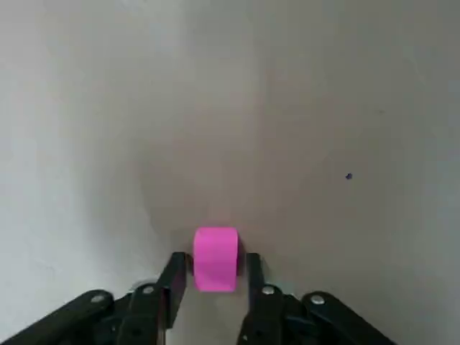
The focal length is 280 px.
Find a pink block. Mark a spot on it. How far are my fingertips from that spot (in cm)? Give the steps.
Where the fingertips would meet: at (216, 267), depth ≈ 15.6 cm
Pink block: at (214, 244), depth ≈ 14.6 cm
Forward = object depth − fingertip depth = 14.6 − 15.6 = -1.0 cm
Right of the fingertips ≈ -0.1 cm
Down from the fingertips ≈ -1.5 cm
Total distance = √(forward² + right² + down²) = √((-1.0)² + (-0.1)² + (-1.5)²) = 1.8 cm
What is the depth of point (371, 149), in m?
0.148
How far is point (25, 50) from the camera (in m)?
0.140
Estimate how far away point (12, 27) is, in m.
0.138
